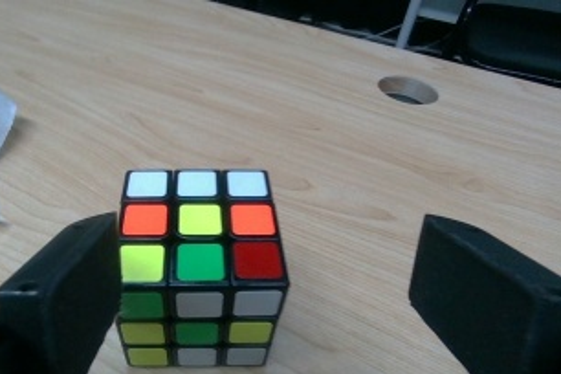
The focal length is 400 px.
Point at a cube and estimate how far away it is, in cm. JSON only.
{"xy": [200, 266], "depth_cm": 12.1}
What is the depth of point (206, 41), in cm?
38.7
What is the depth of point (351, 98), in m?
0.320
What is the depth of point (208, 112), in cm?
29.3
